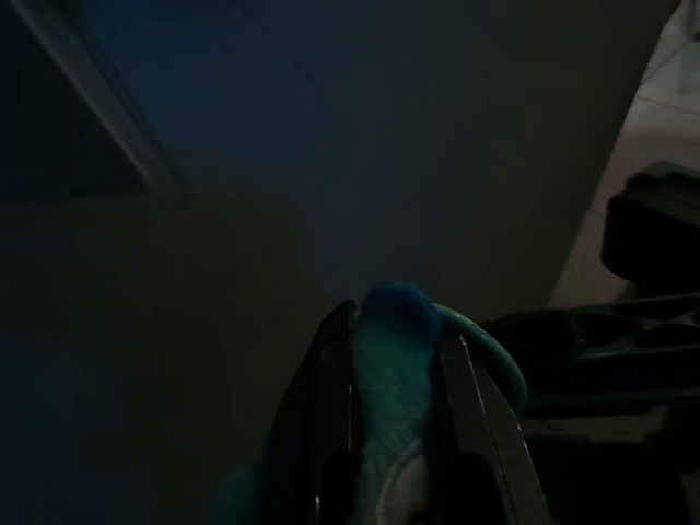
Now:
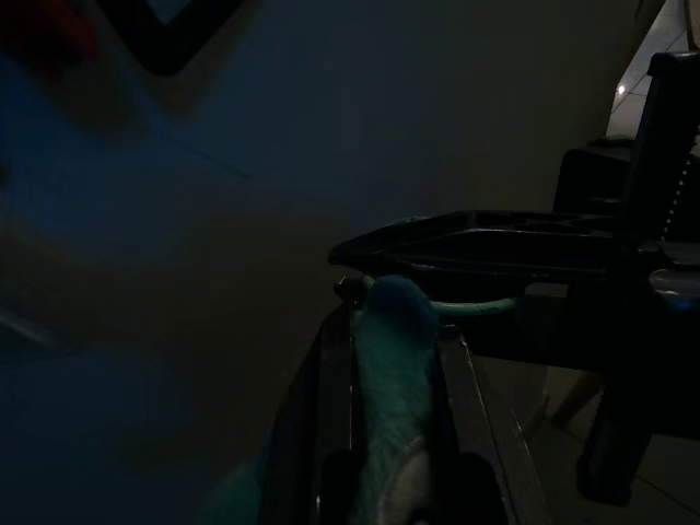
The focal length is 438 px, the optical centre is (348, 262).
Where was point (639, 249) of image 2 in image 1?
out of view
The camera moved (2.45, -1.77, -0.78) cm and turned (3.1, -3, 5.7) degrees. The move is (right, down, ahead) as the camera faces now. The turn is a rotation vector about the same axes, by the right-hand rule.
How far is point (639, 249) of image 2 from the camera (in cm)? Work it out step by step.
Match in image 1: out of view, so can't triangulate
Estimated depth ~ 9.8 cm
